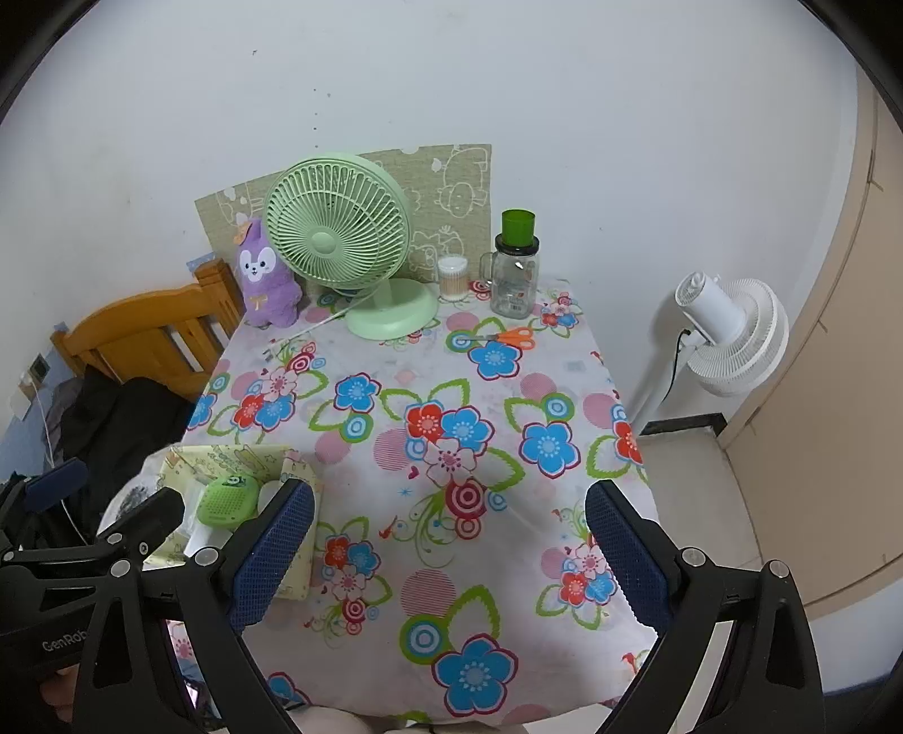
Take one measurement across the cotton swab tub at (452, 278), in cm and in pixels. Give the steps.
Actual span ≈ 8.7 cm
Edges: (452, 255), (453, 301)
Span in pixels = sqrt((453 - 452)^2 + (301 - 255)^2) = 46 px
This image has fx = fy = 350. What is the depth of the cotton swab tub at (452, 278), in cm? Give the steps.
Distance = focal length * actual span / span in pixels = 350 * 8.7 / 46 = 66.2 cm
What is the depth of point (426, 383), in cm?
51.6
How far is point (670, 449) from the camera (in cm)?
118.3
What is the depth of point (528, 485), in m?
0.399
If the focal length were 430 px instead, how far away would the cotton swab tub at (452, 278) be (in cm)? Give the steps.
Distance = focal length * actual span / span in pixels = 430 * 8.7 / 46 = 81.3 cm
